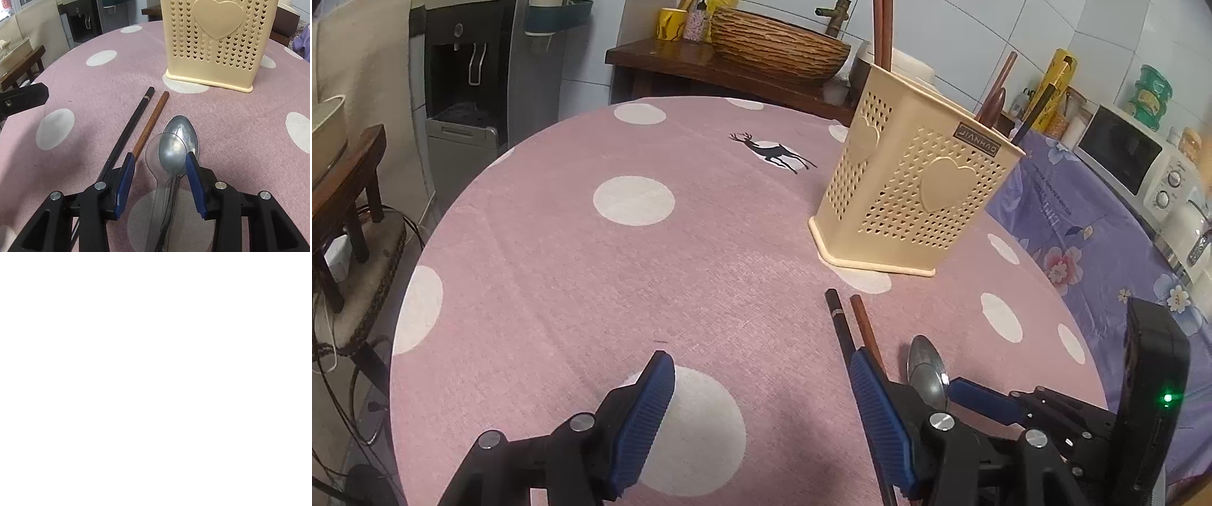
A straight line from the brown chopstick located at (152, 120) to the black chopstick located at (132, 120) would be 0.022 m long.
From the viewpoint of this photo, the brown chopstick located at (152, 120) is 0.167 m away.
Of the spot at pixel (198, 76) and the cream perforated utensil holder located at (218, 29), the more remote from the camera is the spot at pixel (198, 76).
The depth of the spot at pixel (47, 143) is 0.164 m.
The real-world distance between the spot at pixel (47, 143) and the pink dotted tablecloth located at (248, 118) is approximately 0.251 m.
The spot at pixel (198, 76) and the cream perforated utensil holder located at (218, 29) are 0.075 m apart.
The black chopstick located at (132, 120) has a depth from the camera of 0.170 m.
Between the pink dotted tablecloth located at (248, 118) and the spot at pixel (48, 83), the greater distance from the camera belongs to the spot at pixel (48, 83).
